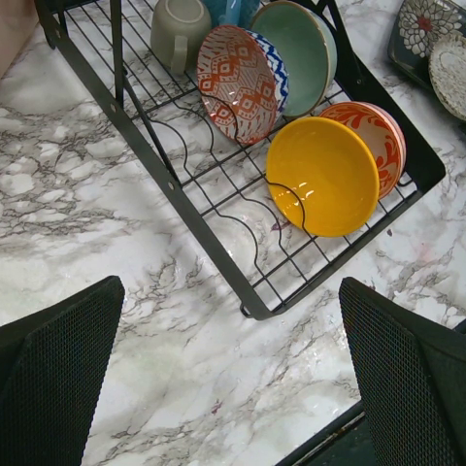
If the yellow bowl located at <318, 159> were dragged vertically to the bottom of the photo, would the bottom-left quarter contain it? no
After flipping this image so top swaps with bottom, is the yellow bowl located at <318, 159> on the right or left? right
